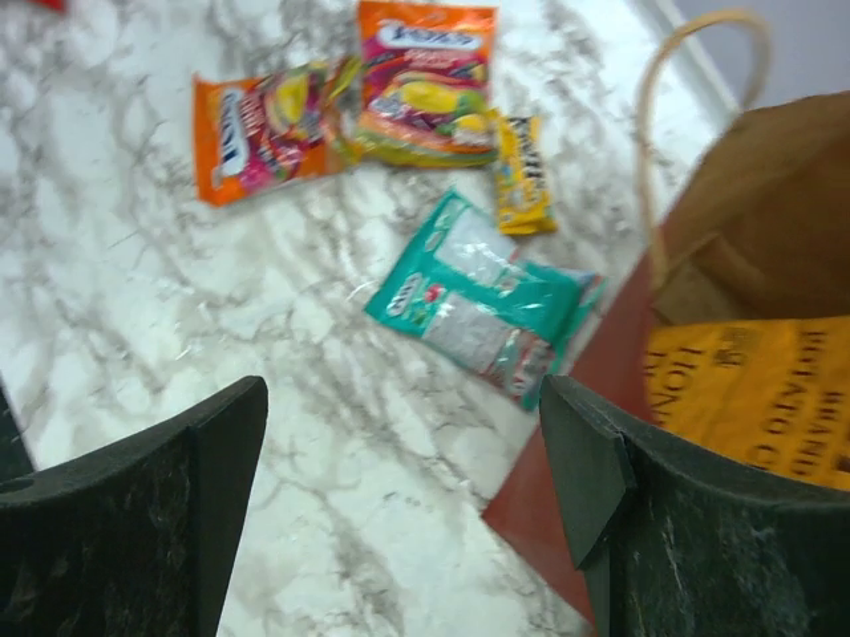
### Would the gripper have to move left or right to meet the fruit packet at pixel column 426, row 52?
right

### Advance the TCP 0.3 m along its approach direction: would it remain short of the fruit packet at pixel column 426, row 52?
yes

